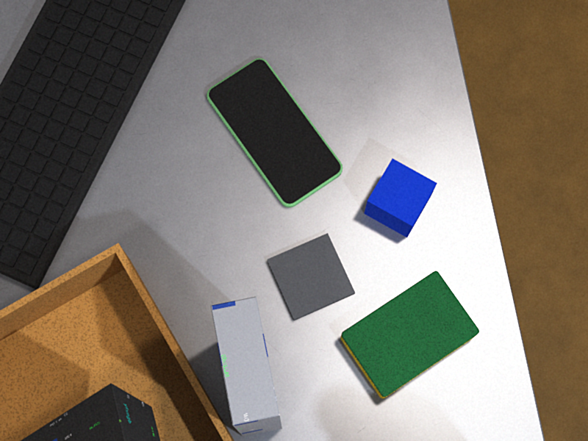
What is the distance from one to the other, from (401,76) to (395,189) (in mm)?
145

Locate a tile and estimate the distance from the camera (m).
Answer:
[311, 276], 1.075 m

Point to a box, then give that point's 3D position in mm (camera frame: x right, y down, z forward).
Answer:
[245, 367], at (-38, 117, 875)

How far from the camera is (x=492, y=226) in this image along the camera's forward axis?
1094 millimetres

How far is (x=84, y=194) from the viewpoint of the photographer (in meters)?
1.094

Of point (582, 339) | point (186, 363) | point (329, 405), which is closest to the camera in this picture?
point (186, 363)

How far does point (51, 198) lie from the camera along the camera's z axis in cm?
108.7

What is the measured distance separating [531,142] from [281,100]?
2.772ft

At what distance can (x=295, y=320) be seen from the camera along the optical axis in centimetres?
106.9

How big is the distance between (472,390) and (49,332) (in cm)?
41.3

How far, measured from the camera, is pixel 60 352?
1061 millimetres

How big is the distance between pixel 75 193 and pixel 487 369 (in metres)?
0.440

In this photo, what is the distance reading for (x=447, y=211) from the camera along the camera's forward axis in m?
1.098

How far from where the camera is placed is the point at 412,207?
1048mm

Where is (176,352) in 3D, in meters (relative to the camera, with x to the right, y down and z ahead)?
(-0.106, 0.119, 0.989)

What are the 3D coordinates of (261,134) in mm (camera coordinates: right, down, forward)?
(-33, -87, 1109)

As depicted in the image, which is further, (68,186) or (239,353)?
(68,186)

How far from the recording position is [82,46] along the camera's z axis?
1122 millimetres
